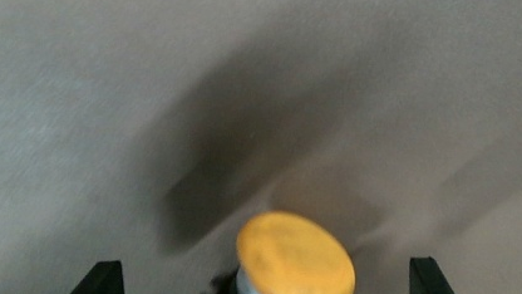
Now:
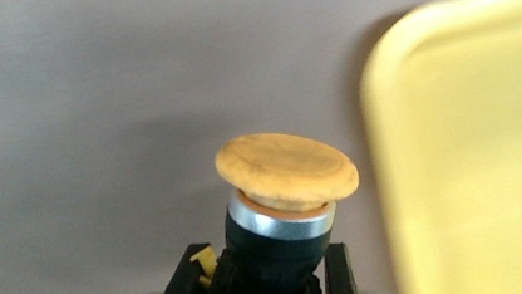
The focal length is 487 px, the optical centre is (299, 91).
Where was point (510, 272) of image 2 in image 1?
out of view
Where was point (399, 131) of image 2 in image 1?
out of view
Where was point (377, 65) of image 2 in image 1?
out of view
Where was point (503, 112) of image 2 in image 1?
out of view
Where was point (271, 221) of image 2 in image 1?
moved
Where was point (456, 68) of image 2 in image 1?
out of view
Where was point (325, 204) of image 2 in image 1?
moved
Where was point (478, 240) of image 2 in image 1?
out of view
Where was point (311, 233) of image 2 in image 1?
moved
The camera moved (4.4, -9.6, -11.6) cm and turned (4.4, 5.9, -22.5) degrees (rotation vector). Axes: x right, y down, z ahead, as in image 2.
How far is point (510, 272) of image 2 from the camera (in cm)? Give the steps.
Same point in image 1: out of view, so can't triangulate
Depth by eye ~ 27.8 cm
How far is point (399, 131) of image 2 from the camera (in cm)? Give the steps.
Same point in image 1: out of view, so can't triangulate
Depth by eye ~ 23.1 cm
